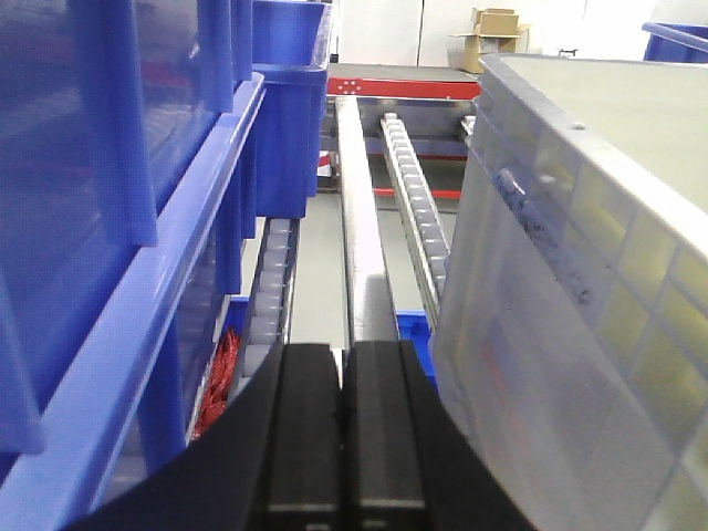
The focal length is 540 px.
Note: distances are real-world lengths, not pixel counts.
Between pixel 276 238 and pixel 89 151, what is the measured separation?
42.2 cm

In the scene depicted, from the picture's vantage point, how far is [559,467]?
0.236 m

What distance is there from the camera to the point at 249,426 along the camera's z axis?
3.30 inches

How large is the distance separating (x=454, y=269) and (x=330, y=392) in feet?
0.929

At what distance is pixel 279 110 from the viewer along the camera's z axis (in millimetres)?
564

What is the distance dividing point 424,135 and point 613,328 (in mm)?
1026

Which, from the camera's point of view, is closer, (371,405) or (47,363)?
(371,405)

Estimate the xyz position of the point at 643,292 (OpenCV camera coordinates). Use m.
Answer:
(0.084, 0.015, 0.155)

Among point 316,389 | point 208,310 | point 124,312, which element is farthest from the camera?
point 208,310

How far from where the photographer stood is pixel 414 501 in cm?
7.0

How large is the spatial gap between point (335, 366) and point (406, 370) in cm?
1.5

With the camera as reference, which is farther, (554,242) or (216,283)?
(216,283)

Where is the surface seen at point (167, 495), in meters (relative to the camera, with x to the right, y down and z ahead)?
(-0.021, 0.031, 0.067)

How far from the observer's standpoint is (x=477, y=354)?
1.133 ft

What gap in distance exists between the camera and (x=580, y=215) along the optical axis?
0.193m

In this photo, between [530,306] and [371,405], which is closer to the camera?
[371,405]

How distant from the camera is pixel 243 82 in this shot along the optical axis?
0.478 meters

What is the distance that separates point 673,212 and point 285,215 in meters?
0.502

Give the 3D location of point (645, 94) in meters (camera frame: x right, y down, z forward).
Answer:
(0.176, -0.085, 0.322)

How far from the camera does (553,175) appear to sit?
0.710 feet

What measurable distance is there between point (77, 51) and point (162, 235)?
85mm

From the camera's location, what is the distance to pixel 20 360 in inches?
5.15

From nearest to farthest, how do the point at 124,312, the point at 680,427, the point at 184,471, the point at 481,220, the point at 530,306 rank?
the point at 184,471 → the point at 680,427 → the point at 124,312 → the point at 530,306 → the point at 481,220
